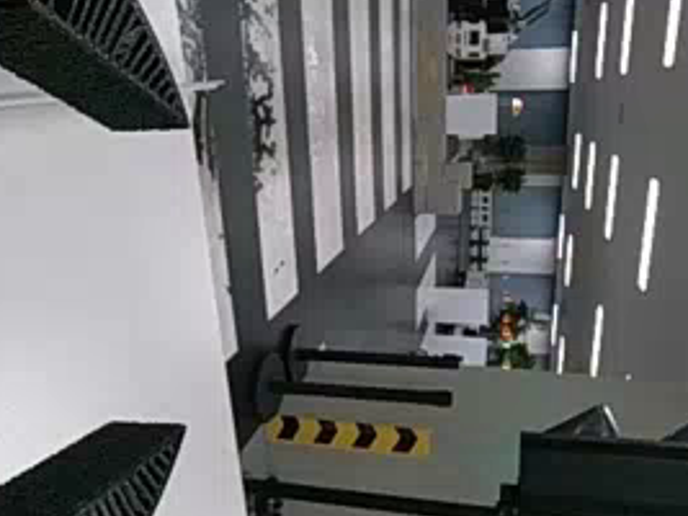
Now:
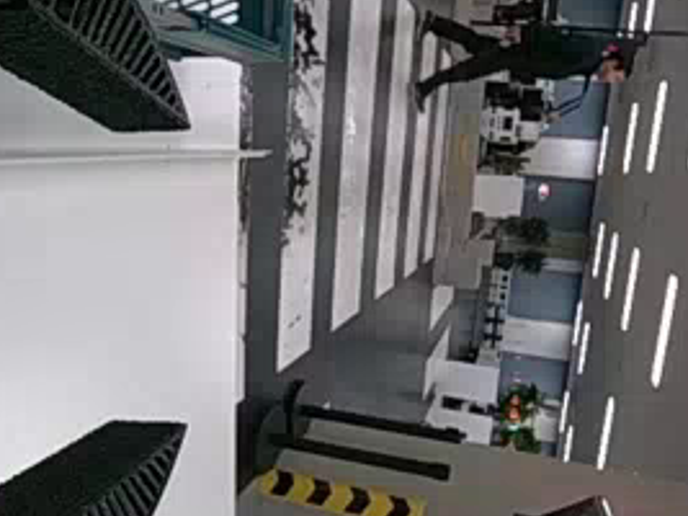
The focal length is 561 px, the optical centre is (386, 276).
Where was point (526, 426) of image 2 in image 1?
[519, 343]
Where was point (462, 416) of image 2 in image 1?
[456, 340]
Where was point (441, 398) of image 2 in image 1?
[434, 325]
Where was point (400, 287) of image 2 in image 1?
[382, 220]
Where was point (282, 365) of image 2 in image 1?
[272, 311]
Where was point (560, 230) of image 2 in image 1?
[536, 145]
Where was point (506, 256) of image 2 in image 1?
[485, 177]
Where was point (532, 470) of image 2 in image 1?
[530, 387]
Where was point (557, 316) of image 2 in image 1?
[541, 231]
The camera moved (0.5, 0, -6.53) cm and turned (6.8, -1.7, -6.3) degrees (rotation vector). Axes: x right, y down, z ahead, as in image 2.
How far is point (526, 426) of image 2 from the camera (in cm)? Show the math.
Match in image 1: (519, 343)
Lens distortion: small
With the camera's turn undone = (519, 343) rotated by (-6.8, 1.7, 6.3) degrees = (528, 428)
Disparity in x = 528 - 526 = 2 px, too small to triangulate
Depth: about 1062.0 cm
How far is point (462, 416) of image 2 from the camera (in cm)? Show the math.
Match in image 1: (456, 340)
Lens distortion: small
With the camera's turn undone = (456, 340) rotated by (-6.8, 1.7, 6.3) degrees = (463, 417)
Disparity in x = 463 - 462 = 1 px, too small to triangulate
Depth: about 775.1 cm
